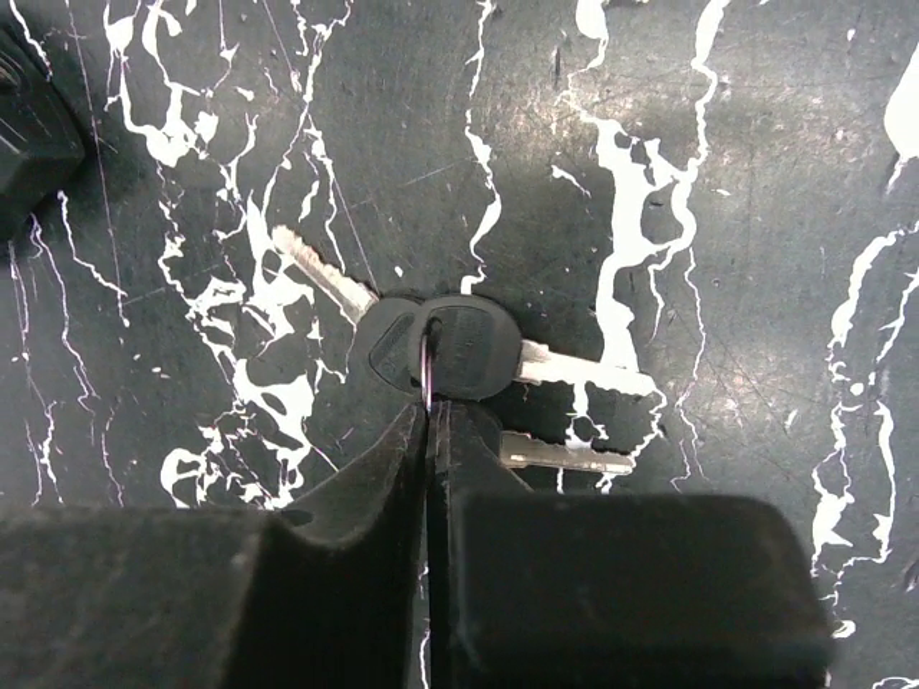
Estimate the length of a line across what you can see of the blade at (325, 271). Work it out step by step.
True size ≈ 3.4 cm
Opposite edges: (280, 226), (365, 311)
Size in pixels = √((365 − 280)² + (311 − 226)²) = 120 px
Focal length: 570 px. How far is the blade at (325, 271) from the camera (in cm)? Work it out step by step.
Distance = focal length × true size ÷ size in pixels = 570 × 3.4 ÷ 120 = 16.1 cm
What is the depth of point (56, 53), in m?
0.159
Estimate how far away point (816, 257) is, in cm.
12.8
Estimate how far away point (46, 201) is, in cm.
17.4
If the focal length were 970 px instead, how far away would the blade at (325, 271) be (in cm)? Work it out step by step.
Distance = focal length × true size ÷ size in pixels = 970 × 3.4 ÷ 120 = 27.5 cm
